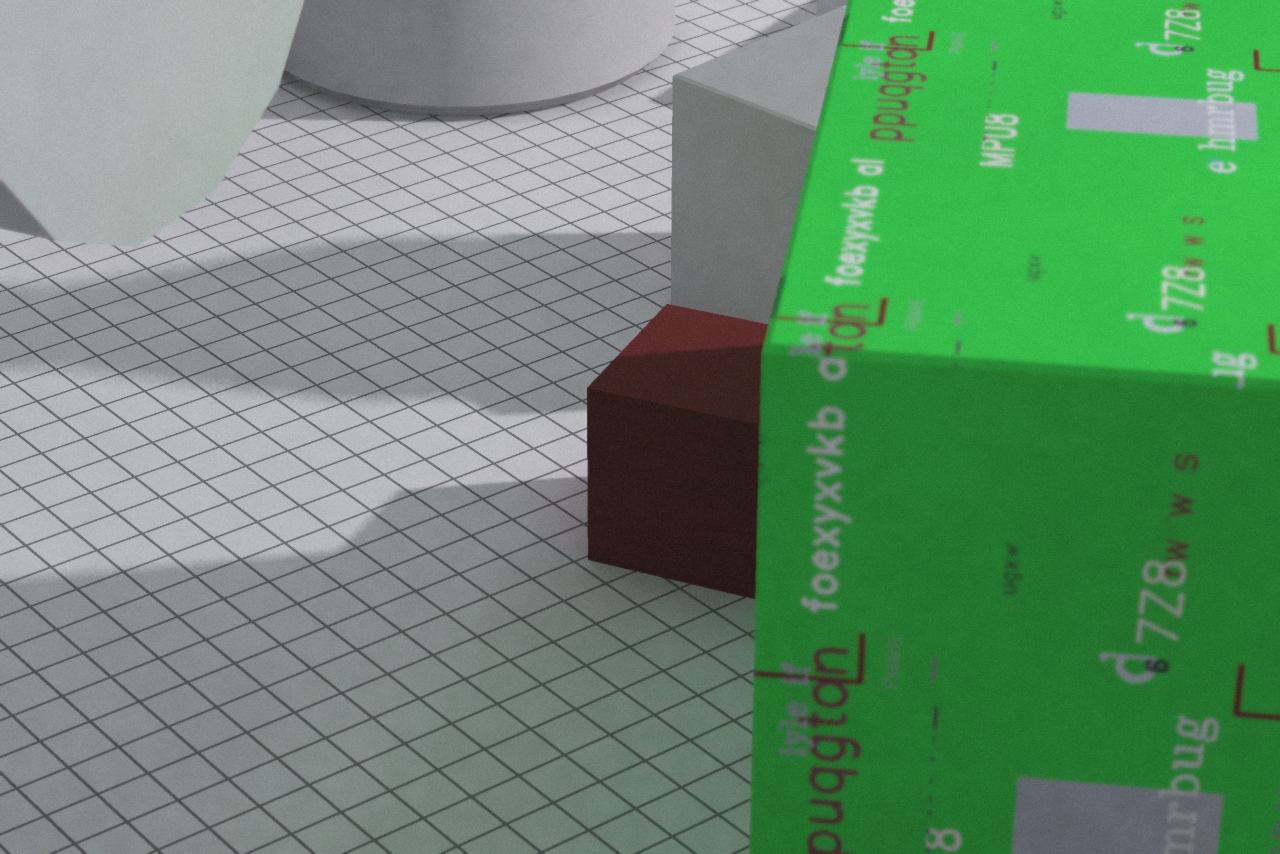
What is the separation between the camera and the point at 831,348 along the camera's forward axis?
12.57 inches

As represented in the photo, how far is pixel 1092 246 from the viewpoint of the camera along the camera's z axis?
340 millimetres

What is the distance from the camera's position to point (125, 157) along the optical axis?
0.368 m

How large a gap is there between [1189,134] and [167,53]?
11.9 centimetres

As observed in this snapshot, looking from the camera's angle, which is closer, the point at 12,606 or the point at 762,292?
the point at 12,606

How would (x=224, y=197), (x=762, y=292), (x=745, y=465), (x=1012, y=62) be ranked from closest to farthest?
1. (x=1012, y=62)
2. (x=745, y=465)
3. (x=762, y=292)
4. (x=224, y=197)

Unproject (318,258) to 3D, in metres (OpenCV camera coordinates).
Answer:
(-0.069, -0.036, 0.680)

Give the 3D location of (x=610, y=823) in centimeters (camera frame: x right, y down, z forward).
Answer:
(-0.5, 6.3, 50.4)

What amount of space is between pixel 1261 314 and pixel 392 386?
1.064 feet

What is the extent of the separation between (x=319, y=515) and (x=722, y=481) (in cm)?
8.1

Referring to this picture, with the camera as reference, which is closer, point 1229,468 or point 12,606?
point 1229,468

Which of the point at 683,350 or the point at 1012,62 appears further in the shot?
the point at 683,350

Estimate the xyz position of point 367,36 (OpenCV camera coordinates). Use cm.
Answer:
(-6.3, -9.1, 73.6)

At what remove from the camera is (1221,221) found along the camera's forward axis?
1.132 feet

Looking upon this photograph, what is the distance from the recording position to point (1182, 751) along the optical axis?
33.6 cm

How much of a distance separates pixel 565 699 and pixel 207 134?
0.175m

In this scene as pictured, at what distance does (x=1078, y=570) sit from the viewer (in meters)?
0.327

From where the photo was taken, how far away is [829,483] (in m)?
0.326

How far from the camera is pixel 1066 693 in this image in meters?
0.334

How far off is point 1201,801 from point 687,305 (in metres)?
0.327

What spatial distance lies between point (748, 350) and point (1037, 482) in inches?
9.73

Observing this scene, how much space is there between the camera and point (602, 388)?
55.5cm

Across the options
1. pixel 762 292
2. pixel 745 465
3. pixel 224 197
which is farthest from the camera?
pixel 224 197
